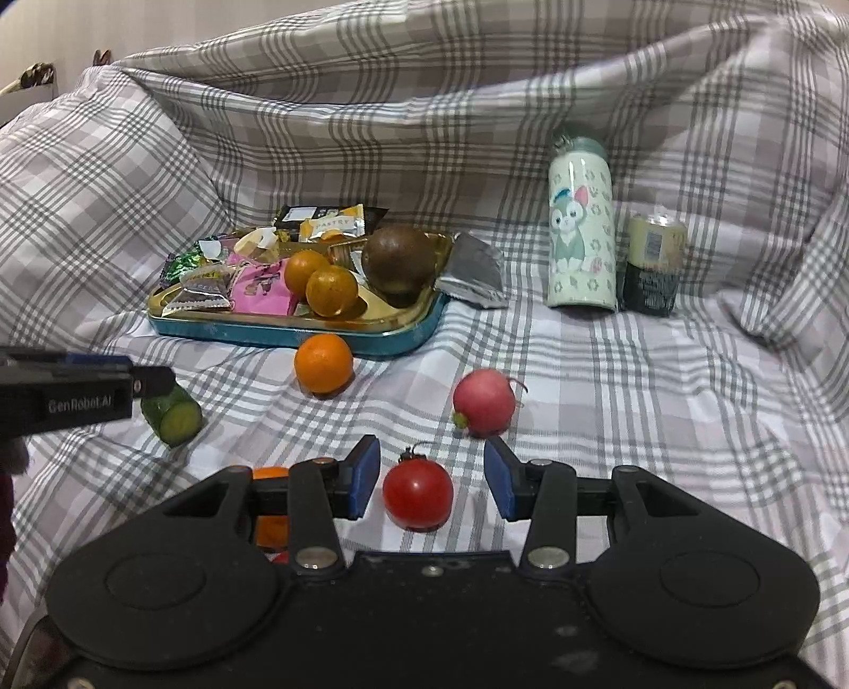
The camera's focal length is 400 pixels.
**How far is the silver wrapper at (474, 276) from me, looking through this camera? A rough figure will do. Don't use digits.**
three hundred forty-six millimetres

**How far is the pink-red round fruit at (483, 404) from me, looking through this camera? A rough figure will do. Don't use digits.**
two hundred seventeen millimetres

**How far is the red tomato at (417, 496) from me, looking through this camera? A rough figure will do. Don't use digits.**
one hundred seventy-two millimetres

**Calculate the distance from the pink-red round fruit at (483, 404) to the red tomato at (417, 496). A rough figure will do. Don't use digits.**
sixty-eight millimetres

